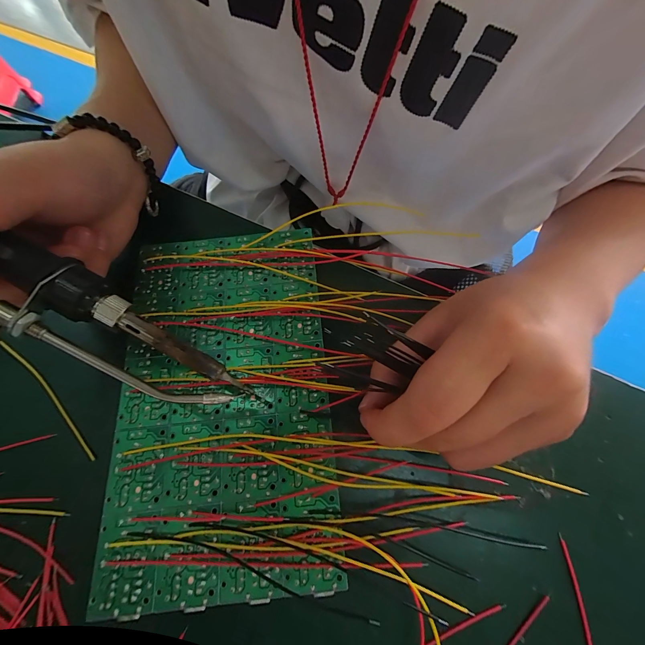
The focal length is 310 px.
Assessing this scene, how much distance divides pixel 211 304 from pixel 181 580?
0.124 metres

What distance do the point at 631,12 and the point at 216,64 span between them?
19.7 centimetres

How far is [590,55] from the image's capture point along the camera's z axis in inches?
5.11

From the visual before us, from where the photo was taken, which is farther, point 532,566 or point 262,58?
point 262,58

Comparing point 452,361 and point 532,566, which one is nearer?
point 452,361

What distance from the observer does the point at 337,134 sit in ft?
0.653

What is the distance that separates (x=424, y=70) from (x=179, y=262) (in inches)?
6.38

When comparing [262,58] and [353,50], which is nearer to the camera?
[353,50]

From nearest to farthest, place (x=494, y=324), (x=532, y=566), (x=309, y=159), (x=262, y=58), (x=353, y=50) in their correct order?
(x=494, y=324)
(x=532, y=566)
(x=353, y=50)
(x=262, y=58)
(x=309, y=159)

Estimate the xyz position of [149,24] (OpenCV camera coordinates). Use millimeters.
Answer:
(-100, -173, 181)

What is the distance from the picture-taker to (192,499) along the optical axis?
0.452ft

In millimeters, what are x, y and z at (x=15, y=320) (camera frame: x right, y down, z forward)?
(-106, -1, 108)

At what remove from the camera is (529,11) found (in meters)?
0.125

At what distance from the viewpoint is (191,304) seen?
173 mm

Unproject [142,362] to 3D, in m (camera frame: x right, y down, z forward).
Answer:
(-0.093, 0.021, 0.162)

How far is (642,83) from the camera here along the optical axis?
0.436 ft

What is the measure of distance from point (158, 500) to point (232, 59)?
0.775 feet

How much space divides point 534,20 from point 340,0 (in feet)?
0.271

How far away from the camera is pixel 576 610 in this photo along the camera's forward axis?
0.131m

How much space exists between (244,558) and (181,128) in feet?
0.859

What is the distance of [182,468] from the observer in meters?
0.142

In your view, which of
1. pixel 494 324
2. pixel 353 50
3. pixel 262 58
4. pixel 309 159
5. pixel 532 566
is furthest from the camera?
pixel 309 159

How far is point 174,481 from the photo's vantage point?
140 mm
